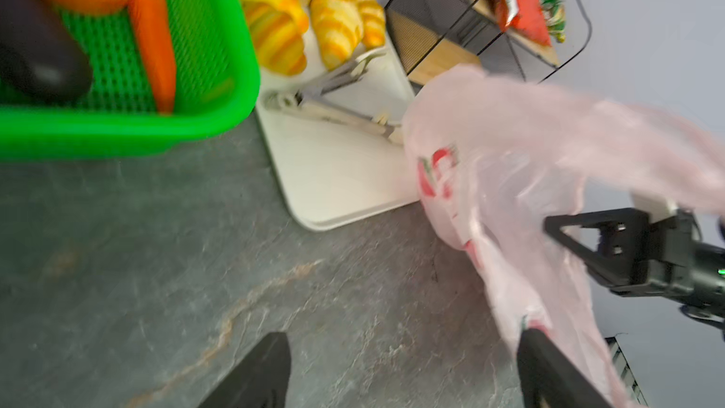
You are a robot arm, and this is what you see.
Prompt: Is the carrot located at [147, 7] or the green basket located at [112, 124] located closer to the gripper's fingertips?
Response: The green basket

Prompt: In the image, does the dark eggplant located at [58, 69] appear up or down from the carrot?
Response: Down

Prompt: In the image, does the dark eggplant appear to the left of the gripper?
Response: Yes

